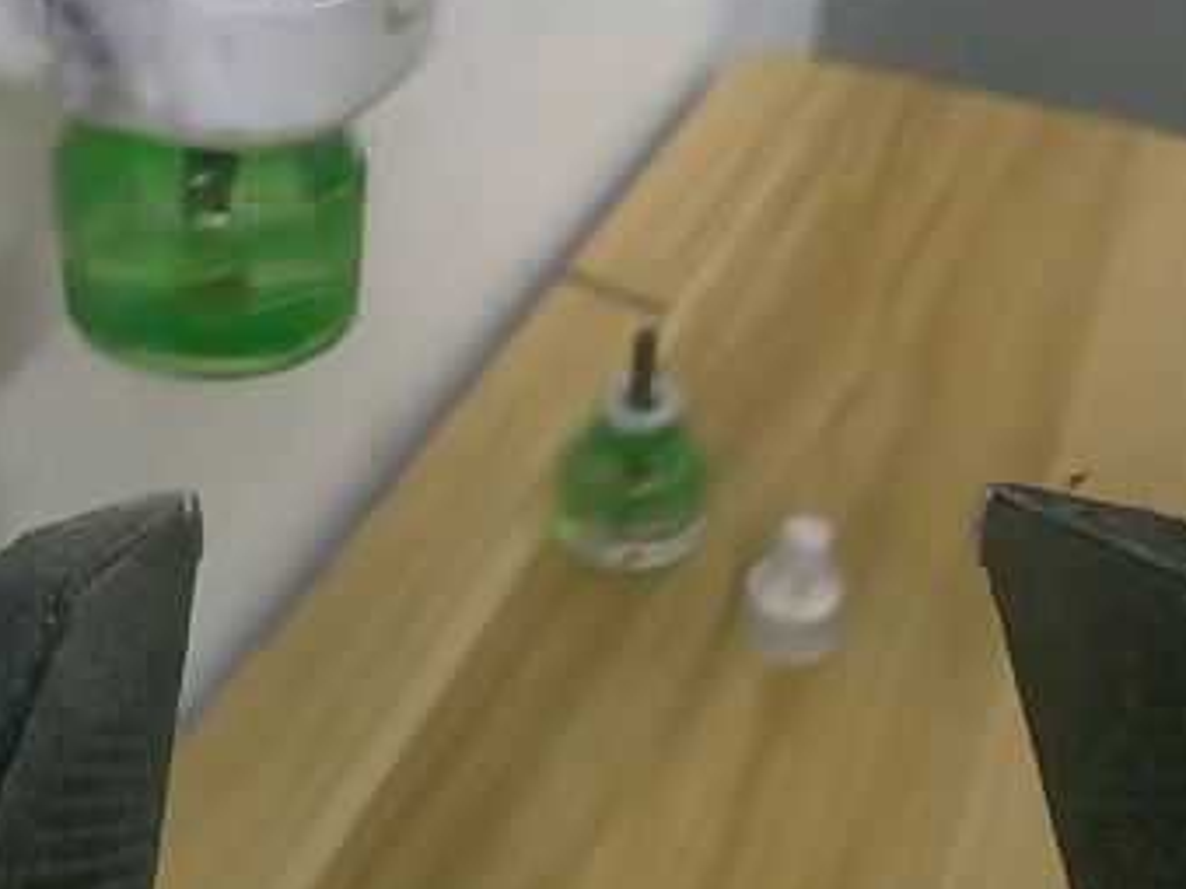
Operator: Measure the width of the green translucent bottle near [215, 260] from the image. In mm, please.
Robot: 40mm
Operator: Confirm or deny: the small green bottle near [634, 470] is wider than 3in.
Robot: No
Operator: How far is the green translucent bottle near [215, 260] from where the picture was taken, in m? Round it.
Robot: 0.18m
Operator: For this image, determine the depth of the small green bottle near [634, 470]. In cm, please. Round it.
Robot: 40cm
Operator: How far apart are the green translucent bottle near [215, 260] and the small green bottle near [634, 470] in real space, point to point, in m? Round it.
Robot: 0.23m
